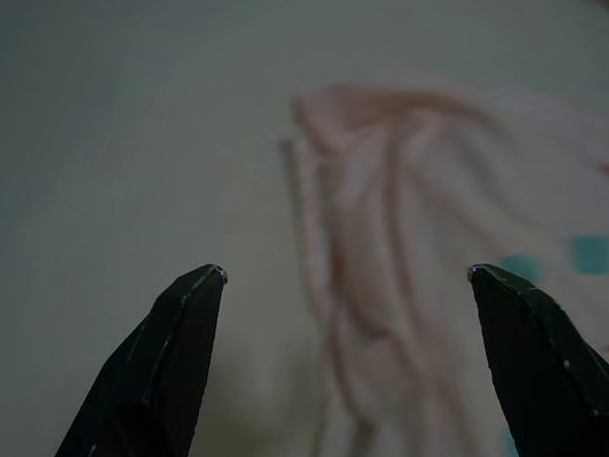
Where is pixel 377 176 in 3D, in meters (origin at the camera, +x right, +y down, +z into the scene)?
(0.054, -0.038, 0.312)

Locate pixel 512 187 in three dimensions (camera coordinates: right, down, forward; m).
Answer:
(0.134, -0.027, 0.268)

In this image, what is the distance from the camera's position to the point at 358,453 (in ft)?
0.826

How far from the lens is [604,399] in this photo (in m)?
0.063

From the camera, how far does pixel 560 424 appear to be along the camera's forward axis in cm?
7.0

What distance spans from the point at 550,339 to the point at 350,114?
11.63 inches

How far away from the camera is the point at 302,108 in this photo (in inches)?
14.34

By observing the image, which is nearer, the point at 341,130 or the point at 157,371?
the point at 157,371

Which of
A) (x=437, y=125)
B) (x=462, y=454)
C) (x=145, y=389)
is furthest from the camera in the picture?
(x=437, y=125)

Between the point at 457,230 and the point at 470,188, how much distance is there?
32 millimetres

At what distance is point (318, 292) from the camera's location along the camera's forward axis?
0.333 metres

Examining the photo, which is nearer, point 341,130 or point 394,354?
point 394,354

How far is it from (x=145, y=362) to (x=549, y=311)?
7.5 cm

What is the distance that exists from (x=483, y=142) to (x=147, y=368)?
27.5 centimetres

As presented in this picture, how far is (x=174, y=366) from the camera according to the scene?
3.01 inches

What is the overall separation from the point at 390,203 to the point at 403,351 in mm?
101

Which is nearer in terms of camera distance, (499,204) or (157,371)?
(157,371)

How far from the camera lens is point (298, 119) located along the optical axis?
1.215 feet

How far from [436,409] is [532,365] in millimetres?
168

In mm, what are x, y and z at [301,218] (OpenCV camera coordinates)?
(-2, -9, 366)

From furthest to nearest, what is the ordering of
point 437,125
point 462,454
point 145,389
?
point 437,125 > point 462,454 > point 145,389

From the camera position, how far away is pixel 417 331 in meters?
0.250

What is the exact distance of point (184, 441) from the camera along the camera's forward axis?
0.082 metres
